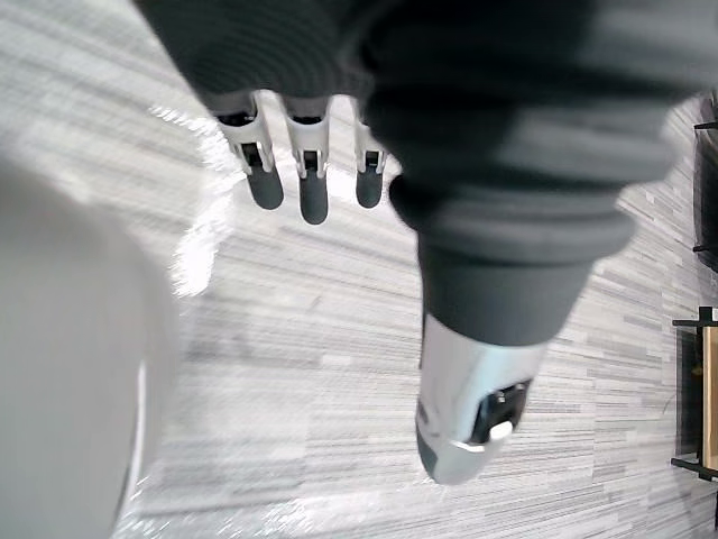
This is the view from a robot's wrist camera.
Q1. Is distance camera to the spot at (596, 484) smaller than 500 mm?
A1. nope

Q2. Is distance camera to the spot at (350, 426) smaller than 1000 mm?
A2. yep

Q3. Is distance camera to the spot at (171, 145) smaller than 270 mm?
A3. nope

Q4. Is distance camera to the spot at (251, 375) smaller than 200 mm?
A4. nope

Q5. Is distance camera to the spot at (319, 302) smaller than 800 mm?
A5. yep

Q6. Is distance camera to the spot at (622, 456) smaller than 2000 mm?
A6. yep

